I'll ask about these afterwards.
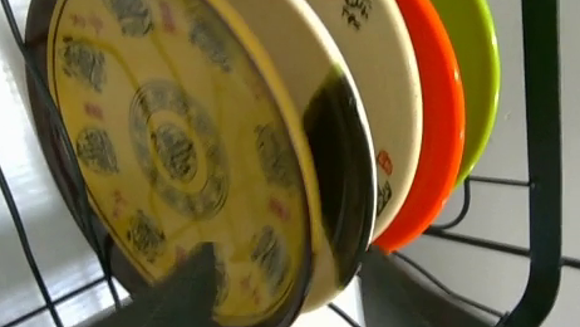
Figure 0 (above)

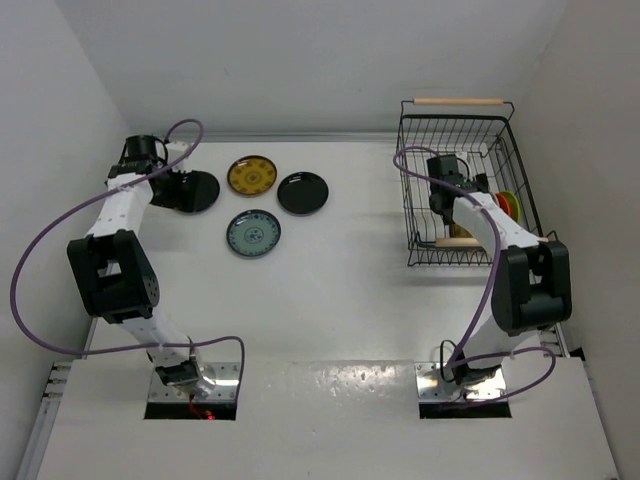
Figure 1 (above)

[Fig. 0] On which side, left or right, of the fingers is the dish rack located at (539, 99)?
I'd say right.
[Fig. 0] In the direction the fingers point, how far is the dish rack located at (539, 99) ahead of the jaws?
About 3.4in along the axis.
